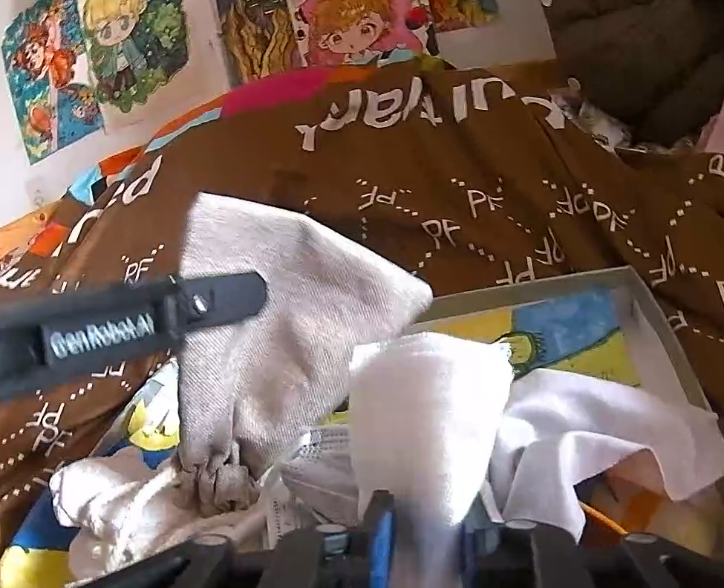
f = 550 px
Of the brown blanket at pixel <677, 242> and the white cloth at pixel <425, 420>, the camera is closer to the white cloth.
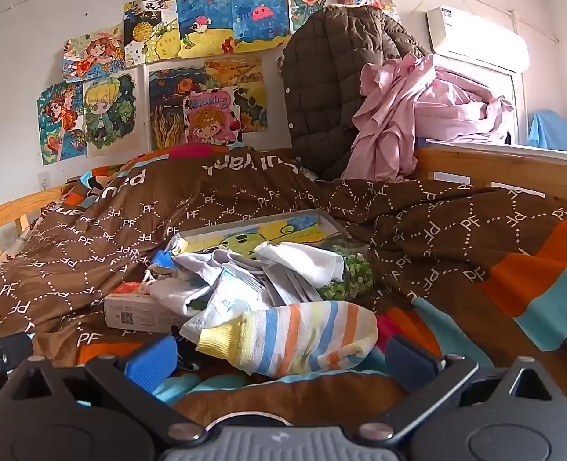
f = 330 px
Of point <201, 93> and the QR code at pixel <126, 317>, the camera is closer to the QR code at pixel <126, 317>.
